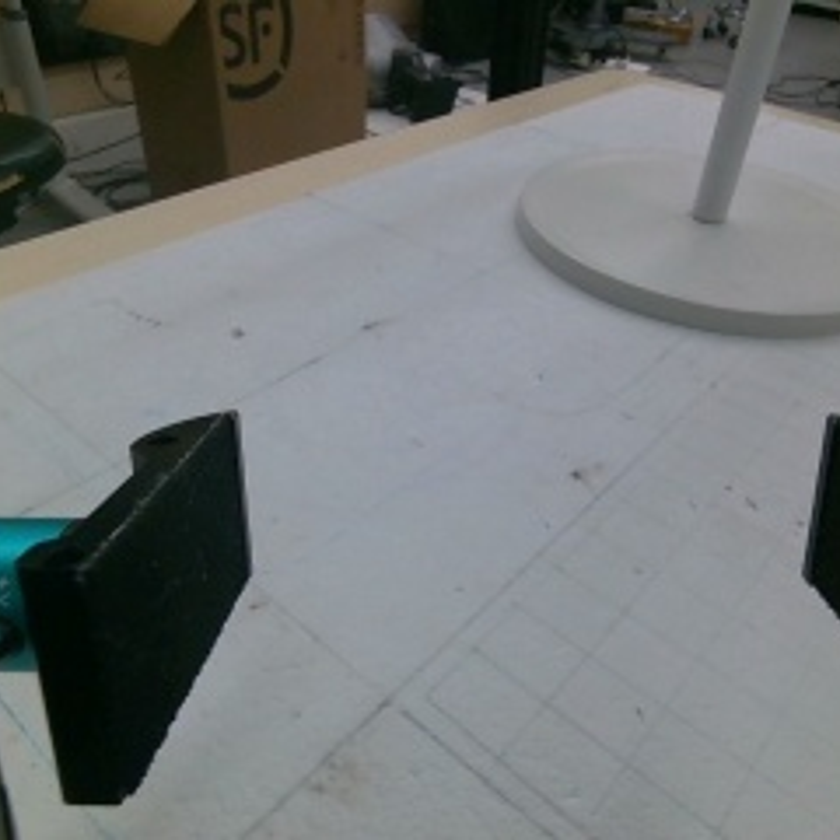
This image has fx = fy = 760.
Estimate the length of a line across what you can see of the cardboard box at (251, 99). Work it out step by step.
Actual span ~ 55.5 cm
Edge pixels: (138, 99), (365, 99)
Apparent span = 365 - 138 = 227 px
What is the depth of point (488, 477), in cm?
26.0
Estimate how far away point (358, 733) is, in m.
0.186
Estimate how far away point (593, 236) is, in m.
0.390
